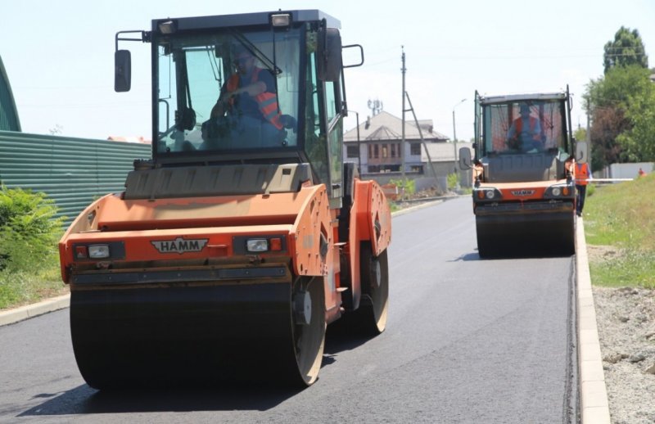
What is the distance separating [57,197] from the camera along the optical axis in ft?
70.9

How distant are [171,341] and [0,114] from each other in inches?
904

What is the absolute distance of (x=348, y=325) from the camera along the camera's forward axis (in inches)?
400

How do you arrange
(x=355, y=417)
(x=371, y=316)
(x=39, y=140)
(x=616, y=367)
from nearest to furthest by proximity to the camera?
(x=355, y=417) → (x=616, y=367) → (x=371, y=316) → (x=39, y=140)

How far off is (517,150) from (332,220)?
1108 cm

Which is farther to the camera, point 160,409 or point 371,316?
point 371,316

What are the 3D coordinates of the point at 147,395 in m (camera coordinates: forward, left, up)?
(7.54, 1.31, -1.34)

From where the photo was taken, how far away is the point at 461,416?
6.69 metres

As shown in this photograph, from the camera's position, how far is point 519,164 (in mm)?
18781

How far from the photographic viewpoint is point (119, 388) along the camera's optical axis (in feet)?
25.5

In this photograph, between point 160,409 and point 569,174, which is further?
point 569,174

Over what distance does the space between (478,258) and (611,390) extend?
11.0 m

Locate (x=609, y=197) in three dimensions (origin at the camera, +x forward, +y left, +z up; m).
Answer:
(38.41, -10.50, 0.53)

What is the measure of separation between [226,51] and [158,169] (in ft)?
3.96

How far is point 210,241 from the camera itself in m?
7.03

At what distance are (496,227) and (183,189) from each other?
421 inches

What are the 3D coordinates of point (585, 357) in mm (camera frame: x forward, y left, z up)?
(8289, -2076, -1168)

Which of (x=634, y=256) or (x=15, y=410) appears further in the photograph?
(x=634, y=256)

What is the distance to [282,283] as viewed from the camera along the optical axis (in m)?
7.07

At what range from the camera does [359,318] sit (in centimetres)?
1002

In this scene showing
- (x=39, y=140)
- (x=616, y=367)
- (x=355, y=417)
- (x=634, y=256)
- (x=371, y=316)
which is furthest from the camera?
(x=39, y=140)

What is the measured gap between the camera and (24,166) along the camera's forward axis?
1988 centimetres

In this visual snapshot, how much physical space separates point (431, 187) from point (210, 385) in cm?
7244
